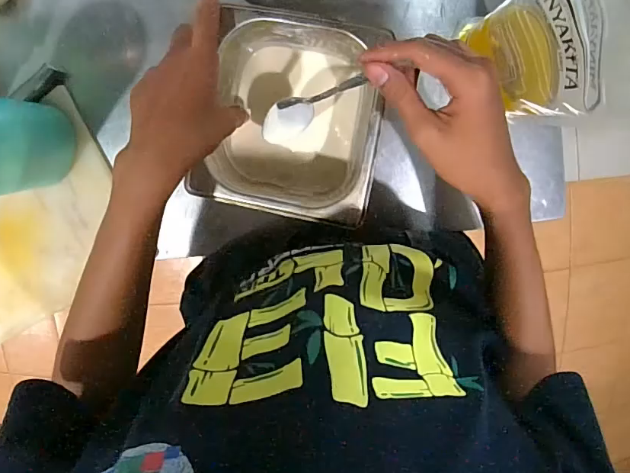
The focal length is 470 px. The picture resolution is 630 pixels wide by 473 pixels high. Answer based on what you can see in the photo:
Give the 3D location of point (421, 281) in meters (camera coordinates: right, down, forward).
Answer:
(0.083, 0.035, 0.355)

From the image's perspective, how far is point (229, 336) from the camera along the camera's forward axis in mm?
303

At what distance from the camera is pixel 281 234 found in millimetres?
518

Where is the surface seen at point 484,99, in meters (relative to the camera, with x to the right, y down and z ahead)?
(0.118, -0.088, 0.292)

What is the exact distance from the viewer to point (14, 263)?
516 mm

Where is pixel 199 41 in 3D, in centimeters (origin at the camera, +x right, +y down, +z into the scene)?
(-8.9, -15.9, 35.0)

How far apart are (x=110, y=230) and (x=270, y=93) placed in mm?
218

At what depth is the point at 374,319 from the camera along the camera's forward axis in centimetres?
29.7

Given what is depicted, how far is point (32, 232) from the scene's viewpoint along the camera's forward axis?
507mm

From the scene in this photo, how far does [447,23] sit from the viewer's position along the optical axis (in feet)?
1.50

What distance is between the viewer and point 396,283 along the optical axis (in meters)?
0.34

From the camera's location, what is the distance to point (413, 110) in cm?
31.5

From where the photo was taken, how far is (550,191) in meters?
0.49
